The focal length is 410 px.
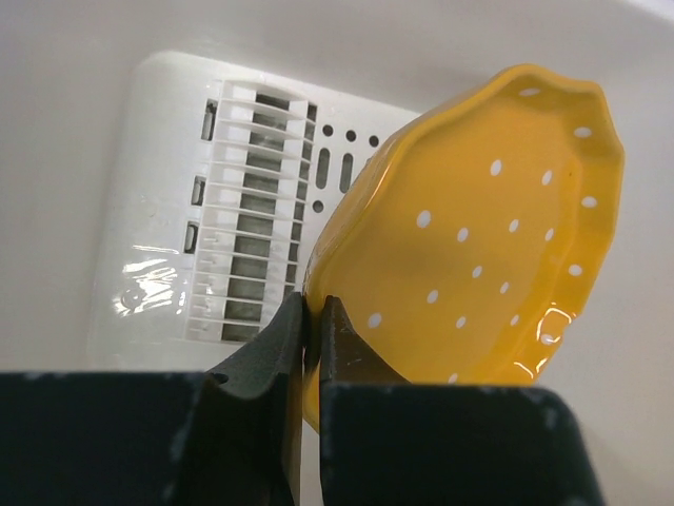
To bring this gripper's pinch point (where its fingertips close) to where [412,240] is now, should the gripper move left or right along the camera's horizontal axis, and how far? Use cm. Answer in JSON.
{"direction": "right", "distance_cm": 3.7}

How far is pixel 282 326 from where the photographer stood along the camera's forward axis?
0.109m

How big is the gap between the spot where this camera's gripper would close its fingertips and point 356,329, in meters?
0.028

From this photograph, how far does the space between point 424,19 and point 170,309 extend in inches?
9.13

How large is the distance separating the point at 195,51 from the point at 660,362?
34.1 cm

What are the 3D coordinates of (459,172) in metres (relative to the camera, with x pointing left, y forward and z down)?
(-0.050, 0.165, -0.033)

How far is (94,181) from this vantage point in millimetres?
276

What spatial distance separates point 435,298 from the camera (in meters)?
0.192

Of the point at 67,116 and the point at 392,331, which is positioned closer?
the point at 392,331

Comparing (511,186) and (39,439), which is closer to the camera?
(39,439)

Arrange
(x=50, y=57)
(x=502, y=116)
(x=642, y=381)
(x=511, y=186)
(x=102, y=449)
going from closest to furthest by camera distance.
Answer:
(x=102, y=449), (x=502, y=116), (x=511, y=186), (x=642, y=381), (x=50, y=57)

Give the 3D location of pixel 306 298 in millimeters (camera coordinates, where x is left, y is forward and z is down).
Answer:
(9, 135, 14)

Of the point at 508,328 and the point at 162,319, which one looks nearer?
the point at 508,328

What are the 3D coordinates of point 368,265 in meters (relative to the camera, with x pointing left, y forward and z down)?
(-0.012, 0.159, 0.004)

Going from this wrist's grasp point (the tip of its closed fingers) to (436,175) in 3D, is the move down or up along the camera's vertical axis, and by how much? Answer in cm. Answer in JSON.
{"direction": "up", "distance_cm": 4.9}

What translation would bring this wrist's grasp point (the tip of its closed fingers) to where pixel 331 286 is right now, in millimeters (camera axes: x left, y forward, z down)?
(-4, 0, -7)

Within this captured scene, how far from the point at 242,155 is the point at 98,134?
0.099 m

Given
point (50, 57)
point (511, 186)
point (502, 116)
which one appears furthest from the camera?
point (50, 57)

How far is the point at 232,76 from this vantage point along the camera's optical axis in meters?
0.283

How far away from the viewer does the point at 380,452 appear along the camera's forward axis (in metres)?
0.030

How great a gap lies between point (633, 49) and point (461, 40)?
95 millimetres

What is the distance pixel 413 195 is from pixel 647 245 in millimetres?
179

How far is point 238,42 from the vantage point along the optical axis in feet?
0.874

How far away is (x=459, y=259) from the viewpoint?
189 mm

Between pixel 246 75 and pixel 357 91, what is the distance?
0.081m

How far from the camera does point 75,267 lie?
27.0 centimetres

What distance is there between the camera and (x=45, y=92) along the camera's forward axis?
0.271 metres
